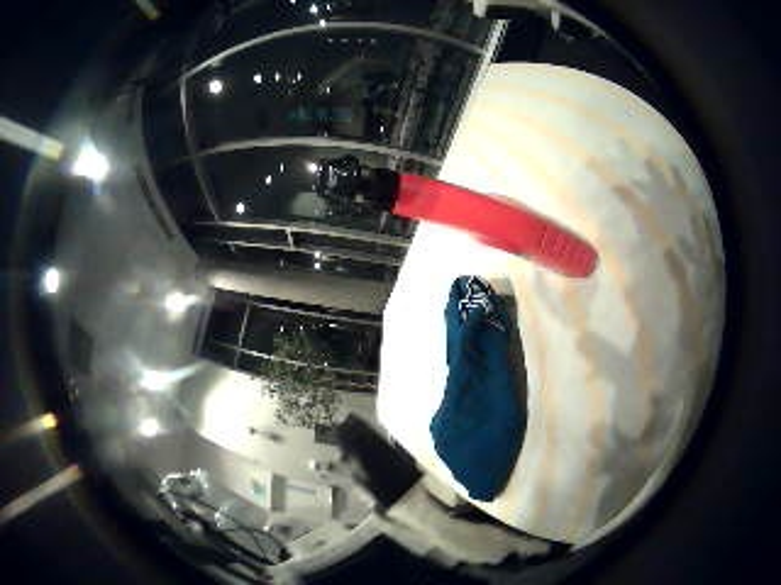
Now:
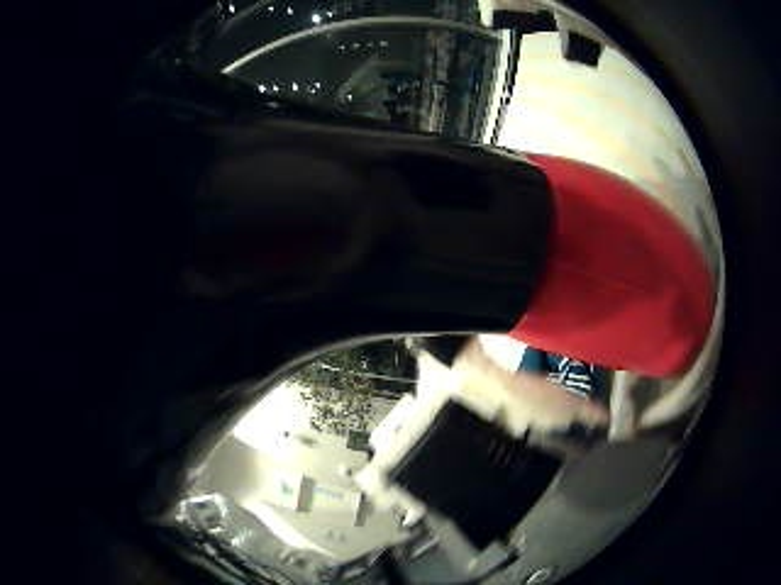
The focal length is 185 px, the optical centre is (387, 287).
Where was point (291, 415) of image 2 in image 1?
[256, 408]
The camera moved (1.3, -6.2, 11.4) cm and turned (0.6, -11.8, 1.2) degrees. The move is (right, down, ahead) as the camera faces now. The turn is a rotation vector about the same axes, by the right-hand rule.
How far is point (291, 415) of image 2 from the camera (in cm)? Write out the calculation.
Same point in image 1: (256, 408)
Lens distortion: too large to triangulate
Estimated depth: about 266.4 cm
